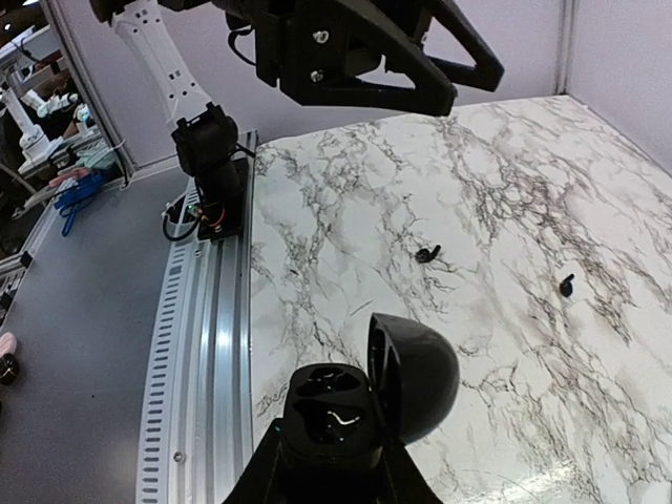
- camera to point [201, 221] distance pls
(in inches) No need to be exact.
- 20 in
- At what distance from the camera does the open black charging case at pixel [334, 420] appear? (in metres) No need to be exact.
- 0.08 m
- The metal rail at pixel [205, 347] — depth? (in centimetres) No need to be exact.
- 37 cm
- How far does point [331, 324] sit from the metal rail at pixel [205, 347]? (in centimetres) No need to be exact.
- 14 cm
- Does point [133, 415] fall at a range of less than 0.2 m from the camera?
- no
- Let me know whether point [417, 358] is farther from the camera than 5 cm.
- yes
